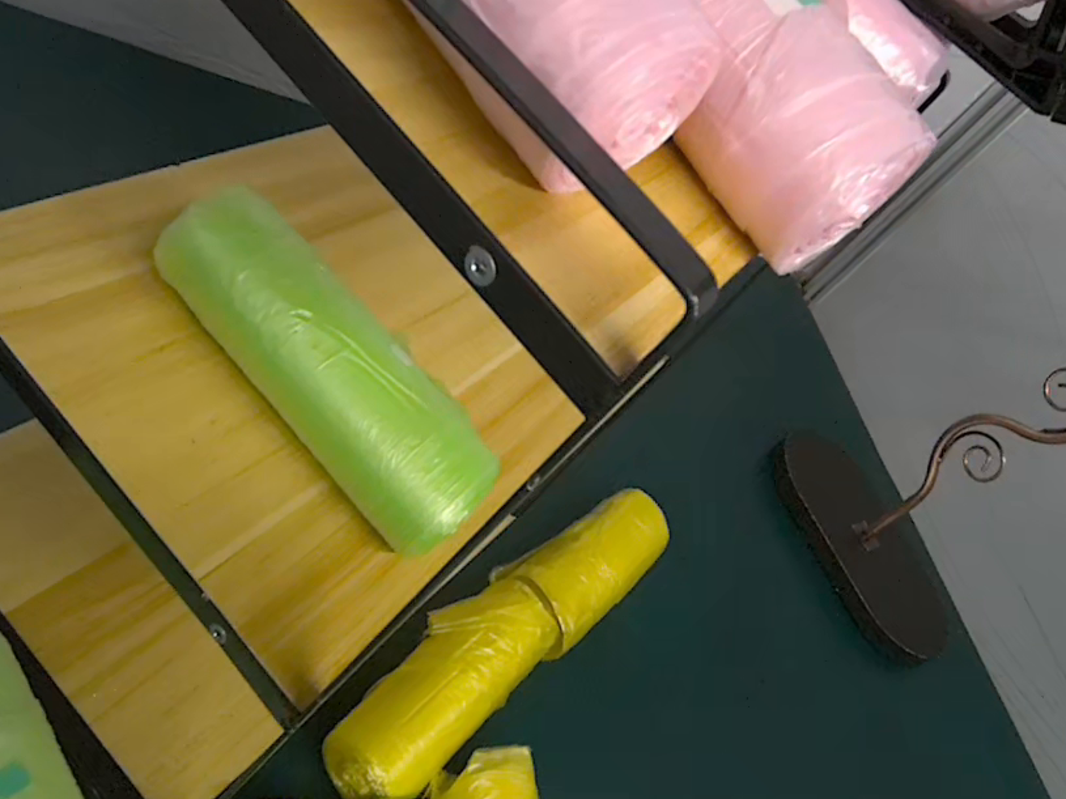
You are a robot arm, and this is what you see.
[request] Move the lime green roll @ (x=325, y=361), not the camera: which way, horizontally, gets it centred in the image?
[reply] right
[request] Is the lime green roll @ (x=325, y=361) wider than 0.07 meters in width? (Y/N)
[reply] N
